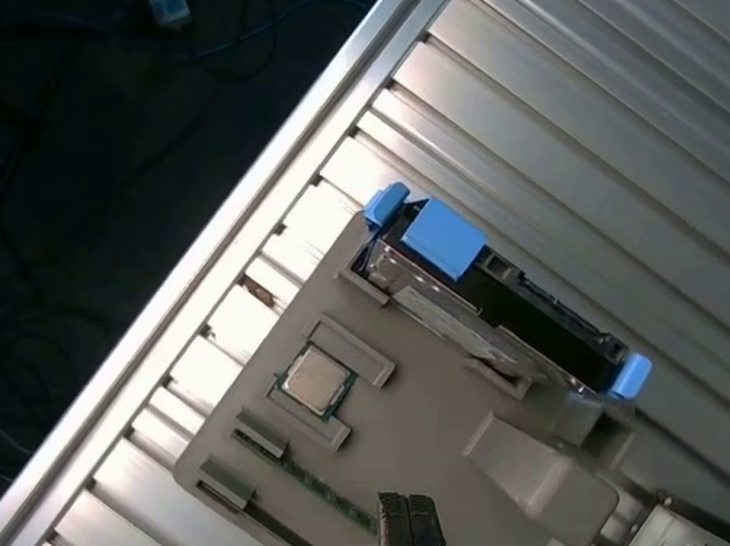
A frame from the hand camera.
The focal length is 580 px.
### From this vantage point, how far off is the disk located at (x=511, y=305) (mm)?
213

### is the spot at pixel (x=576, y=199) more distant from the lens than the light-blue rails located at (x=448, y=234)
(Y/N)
Y

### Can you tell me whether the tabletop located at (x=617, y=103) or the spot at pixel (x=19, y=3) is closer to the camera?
tabletop located at (x=617, y=103)

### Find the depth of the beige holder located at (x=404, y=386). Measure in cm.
35.4

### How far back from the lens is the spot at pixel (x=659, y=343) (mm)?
369

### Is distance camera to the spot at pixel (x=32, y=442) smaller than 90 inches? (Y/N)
Y

